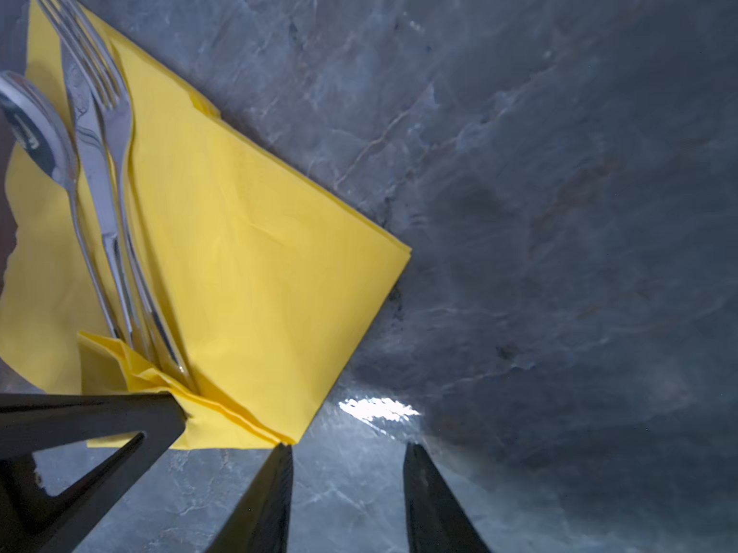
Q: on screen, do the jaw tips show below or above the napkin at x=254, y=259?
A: below
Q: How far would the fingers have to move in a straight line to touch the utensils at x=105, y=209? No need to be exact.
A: about 14 cm
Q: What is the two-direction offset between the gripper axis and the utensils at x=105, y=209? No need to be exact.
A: left: 11 cm, up: 5 cm
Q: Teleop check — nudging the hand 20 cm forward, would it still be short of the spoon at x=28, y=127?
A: no
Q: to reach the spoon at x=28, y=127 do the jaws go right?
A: no
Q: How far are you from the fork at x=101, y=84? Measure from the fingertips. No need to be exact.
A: about 17 cm
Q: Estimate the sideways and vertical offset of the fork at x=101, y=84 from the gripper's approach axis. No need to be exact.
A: left: 10 cm, up: 9 cm
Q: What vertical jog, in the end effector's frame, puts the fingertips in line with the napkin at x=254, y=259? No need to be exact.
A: up: 4 cm
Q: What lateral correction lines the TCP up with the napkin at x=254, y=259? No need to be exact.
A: left: 3 cm
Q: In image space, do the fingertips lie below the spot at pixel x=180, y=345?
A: yes
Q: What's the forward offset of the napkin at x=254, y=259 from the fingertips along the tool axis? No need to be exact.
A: about 4 cm
